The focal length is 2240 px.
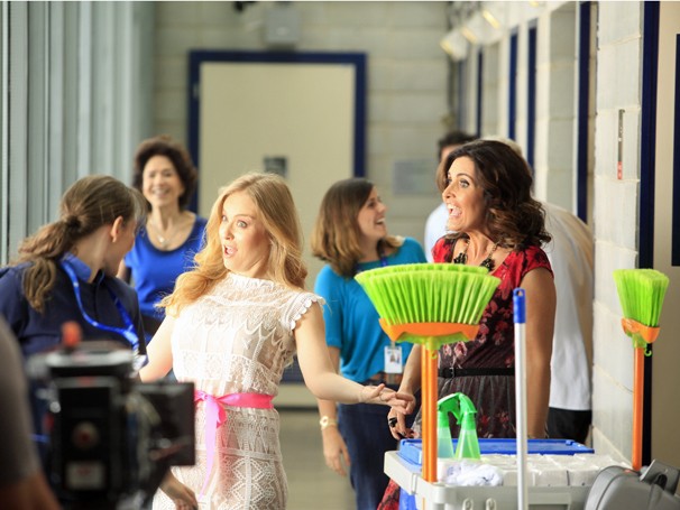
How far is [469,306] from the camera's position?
4271 mm

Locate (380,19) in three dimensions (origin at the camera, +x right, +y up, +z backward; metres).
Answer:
(0.31, 1.79, -17.00)

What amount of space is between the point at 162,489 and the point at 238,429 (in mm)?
377

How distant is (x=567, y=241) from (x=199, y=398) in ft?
9.64

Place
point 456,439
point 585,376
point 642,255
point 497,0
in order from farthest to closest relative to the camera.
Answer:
point 497,0 > point 585,376 > point 642,255 > point 456,439

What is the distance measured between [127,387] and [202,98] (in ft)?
46.2

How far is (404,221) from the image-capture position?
1708 cm

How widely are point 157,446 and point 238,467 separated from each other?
2.09 metres

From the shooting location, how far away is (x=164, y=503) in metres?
5.39

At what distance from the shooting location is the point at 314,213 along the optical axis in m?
17.4

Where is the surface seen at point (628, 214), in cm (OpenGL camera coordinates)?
(92, 13, -714)

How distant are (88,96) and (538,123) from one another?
7.73ft

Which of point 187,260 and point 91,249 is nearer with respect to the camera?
point 91,249

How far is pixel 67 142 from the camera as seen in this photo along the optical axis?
1061 centimetres

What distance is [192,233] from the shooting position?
372 inches

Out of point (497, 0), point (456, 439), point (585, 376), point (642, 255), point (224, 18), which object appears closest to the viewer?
point (456, 439)

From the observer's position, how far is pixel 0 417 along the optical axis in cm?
263

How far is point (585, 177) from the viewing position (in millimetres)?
10221

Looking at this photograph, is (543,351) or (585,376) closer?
(543,351)

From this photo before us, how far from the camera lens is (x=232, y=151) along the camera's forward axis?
1703cm

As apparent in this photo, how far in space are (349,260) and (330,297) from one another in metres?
0.15

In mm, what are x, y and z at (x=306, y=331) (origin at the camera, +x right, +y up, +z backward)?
(-80, -184, -5411)

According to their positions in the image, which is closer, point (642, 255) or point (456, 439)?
point (456, 439)
